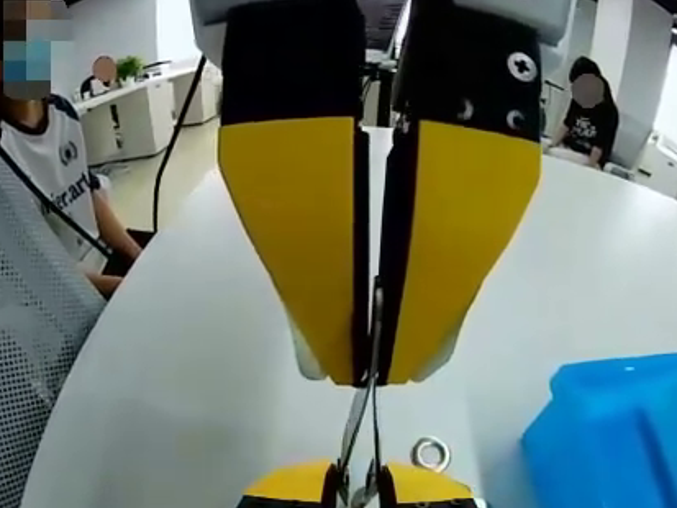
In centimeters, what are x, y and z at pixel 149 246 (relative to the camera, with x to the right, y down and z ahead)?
(-16.9, -1.2, 28.0)

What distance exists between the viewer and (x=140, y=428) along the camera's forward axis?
0.142 m

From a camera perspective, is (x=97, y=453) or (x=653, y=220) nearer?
(x=97, y=453)

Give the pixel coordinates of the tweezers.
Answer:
(363, 415)

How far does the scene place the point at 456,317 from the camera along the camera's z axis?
0.056 meters

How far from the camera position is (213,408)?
15.7 cm

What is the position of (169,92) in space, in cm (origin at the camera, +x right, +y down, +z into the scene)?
(-166.5, -165.4, 288.7)

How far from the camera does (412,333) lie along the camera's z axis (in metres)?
0.057

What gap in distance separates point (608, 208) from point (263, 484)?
569mm

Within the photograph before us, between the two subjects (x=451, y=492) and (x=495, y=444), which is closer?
(x=451, y=492)

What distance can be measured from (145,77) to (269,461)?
4145mm

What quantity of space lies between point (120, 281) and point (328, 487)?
62.0 cm

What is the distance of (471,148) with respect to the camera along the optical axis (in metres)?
0.048

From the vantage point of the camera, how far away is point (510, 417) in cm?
15.3

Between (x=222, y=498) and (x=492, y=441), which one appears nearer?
(x=222, y=498)

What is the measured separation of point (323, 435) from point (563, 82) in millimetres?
2055

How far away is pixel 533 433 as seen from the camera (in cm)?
12.9

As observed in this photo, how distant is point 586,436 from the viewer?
9.0 centimetres
